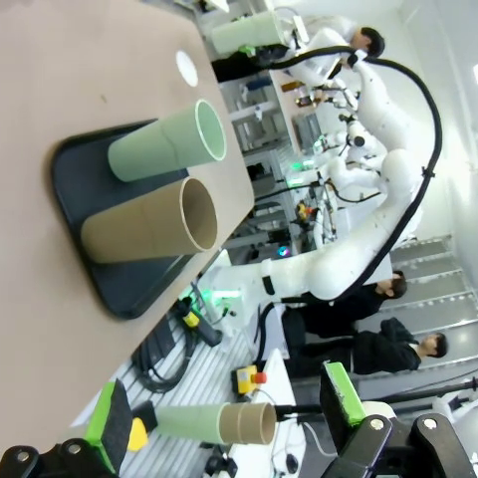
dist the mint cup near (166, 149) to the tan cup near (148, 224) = 0.127 m
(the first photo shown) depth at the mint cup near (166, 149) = 0.443 m
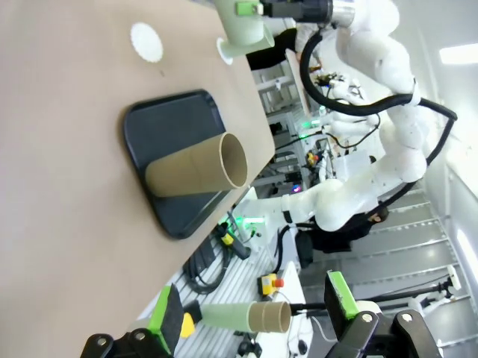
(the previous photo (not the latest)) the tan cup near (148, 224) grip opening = 0.070 m
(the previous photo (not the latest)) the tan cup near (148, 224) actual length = 0.165 m
